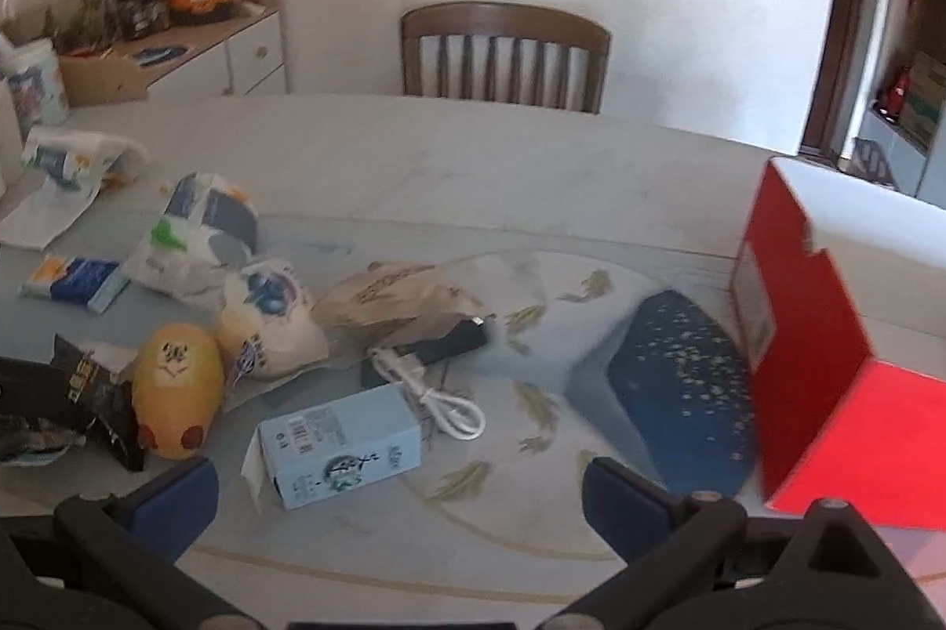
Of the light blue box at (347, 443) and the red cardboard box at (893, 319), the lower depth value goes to the light blue box.
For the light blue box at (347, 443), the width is 4.2 cm.
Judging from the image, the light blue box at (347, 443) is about 7.2 cm long.
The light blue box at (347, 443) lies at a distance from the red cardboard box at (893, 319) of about 44.2 cm.
